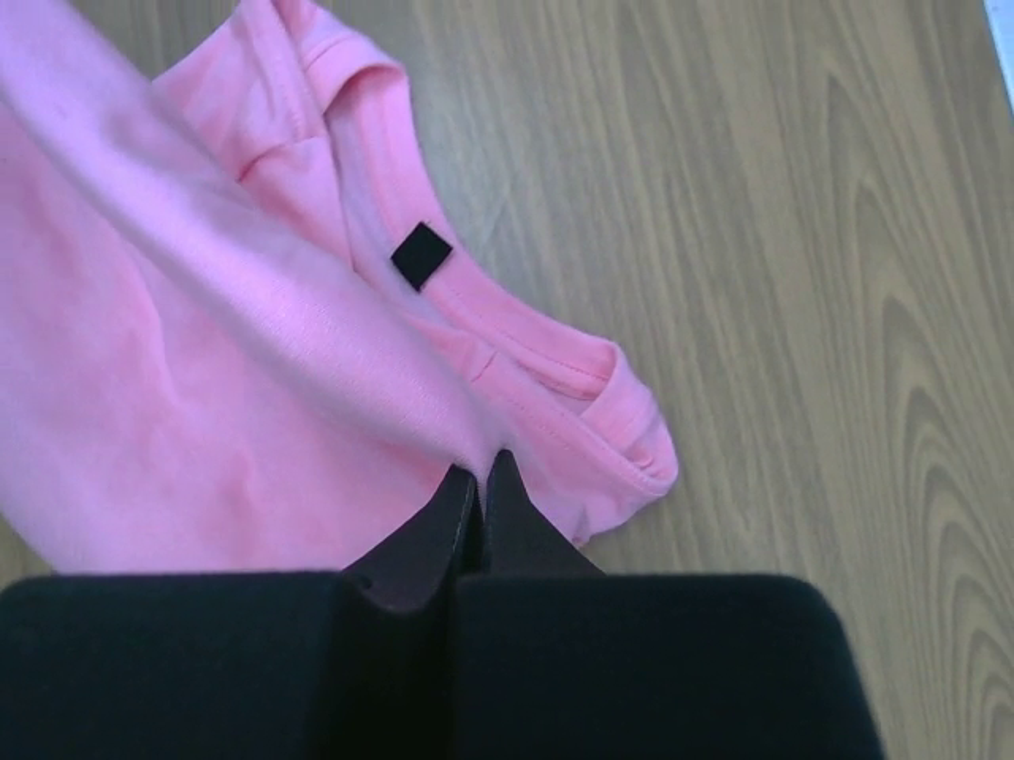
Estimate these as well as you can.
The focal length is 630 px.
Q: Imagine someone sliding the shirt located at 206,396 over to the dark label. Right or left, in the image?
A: Right.
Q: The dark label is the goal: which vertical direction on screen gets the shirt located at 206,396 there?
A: Up.
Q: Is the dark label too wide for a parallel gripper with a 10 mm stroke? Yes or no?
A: Yes.
